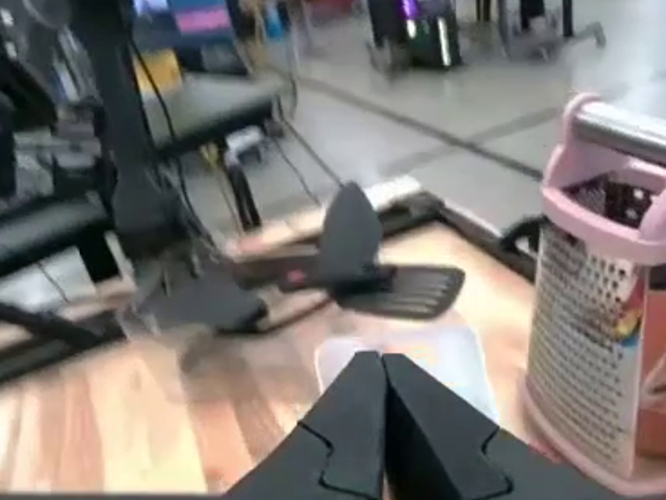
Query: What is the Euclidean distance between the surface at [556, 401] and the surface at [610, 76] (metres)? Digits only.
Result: 4.34
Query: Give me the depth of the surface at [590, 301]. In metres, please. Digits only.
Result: 0.38
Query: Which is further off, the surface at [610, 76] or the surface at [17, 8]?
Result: surface at [610, 76]
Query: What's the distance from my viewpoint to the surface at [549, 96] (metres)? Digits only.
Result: 4.09
